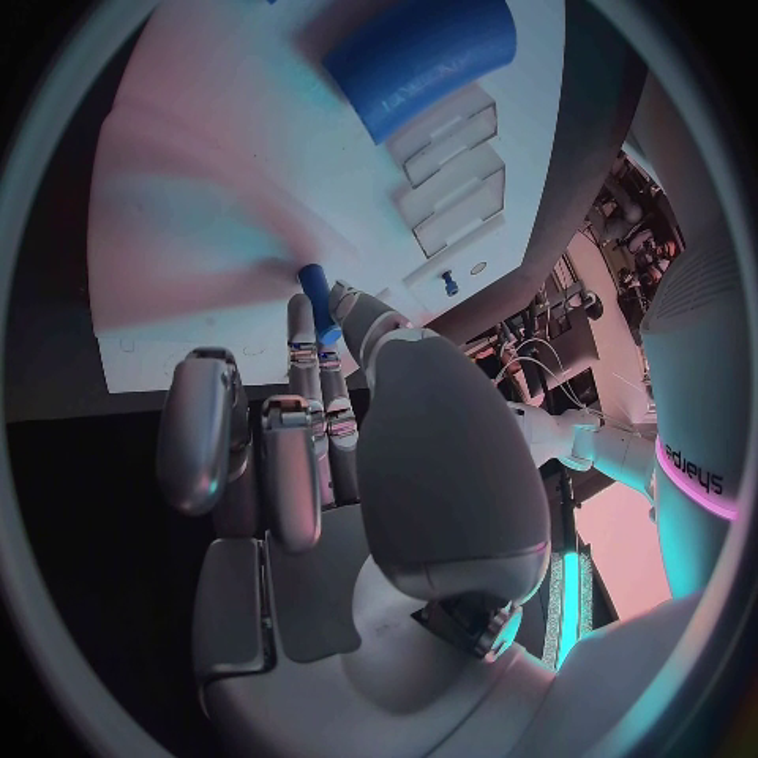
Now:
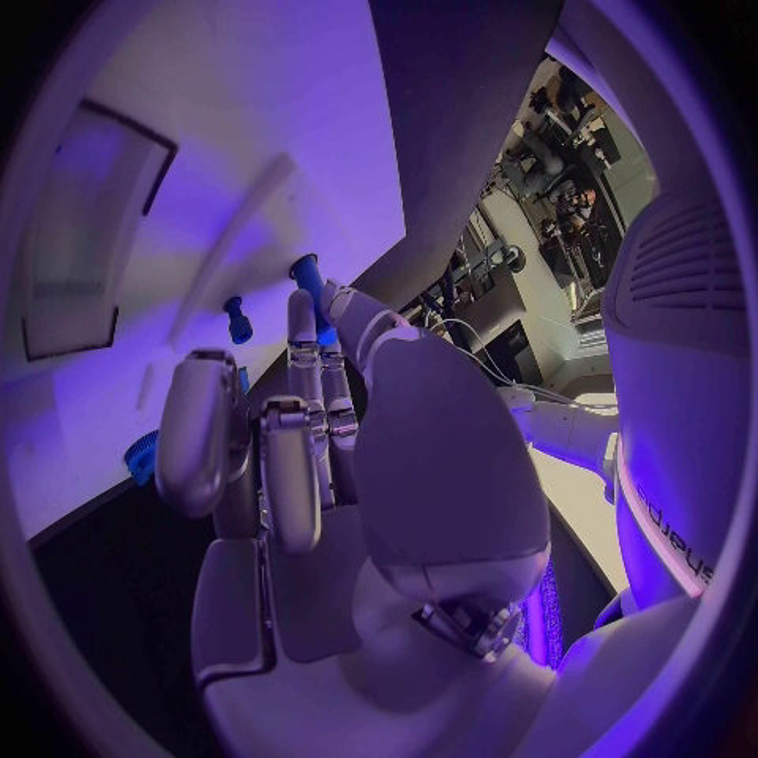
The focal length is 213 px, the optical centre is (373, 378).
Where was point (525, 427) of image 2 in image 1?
[586, 447]
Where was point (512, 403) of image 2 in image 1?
[577, 423]
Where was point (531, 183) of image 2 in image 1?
[611, 229]
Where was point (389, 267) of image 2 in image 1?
[501, 286]
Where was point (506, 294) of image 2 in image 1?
[580, 339]
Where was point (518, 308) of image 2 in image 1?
[591, 356]
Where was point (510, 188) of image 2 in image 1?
[591, 232]
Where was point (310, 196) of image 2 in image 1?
[499, 234]
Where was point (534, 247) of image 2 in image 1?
[612, 296]
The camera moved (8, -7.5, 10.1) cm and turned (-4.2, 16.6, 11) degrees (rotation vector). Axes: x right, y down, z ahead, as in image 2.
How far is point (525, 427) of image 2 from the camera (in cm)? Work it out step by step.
Match in image 1: (586, 447)
Lens distortion: too large to triangulate
Estimated depth ~ 38.6 cm
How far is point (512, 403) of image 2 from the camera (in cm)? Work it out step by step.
Match in image 1: (577, 423)
Lens distortion: too large to triangulate
Estimated depth ~ 39.7 cm
